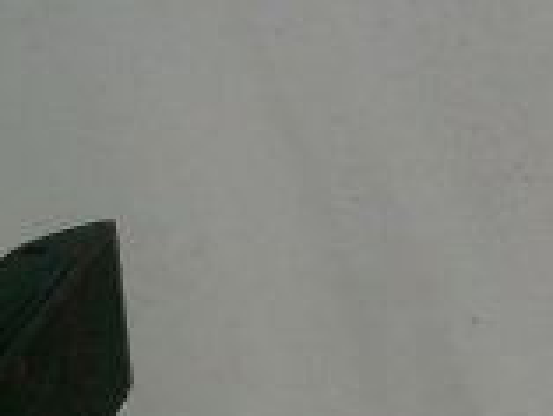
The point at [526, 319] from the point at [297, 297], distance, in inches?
3.2 inches
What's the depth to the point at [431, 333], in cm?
26.2 centimetres
